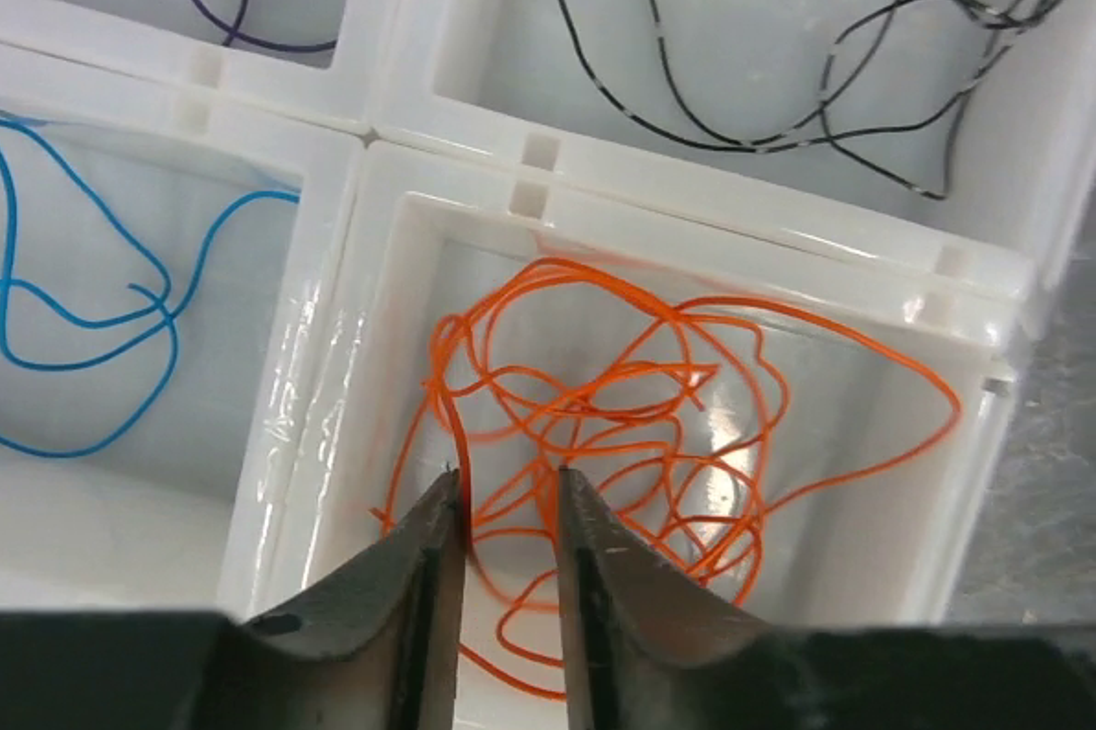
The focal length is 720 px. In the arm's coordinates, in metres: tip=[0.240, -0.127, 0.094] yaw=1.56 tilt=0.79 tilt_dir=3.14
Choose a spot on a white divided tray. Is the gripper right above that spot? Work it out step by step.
White divided tray: pixel (162, 517)
Going straight down, the gripper lands at: (512, 443)
Offset right in the image ≈ -0.103 m
Offset up in the image ≈ -0.020 m
Image right, in the arm's axes = (cos(yaw), sin(yaw)) = (cos(1.56), sin(1.56)) = (0.011, 1.000)
Image up, in the arm's axes = (-sin(yaw), cos(yaw)) = (-1.000, 0.011)
Move = offset right · image right + offset up · image up = -0.103 · (0.011, 1.000) + (-0.020) · (-1.000, 0.011) = (0.019, -0.103) m
New position = tip + move = (0.240, -0.127) + (0.019, -0.103) = (0.259, -0.230) m
Distance to move = √(0.019² + (-0.103)²) = 0.105 m
Lined up (within 0.02 m)? 0.105 ≥ 0.02, so no
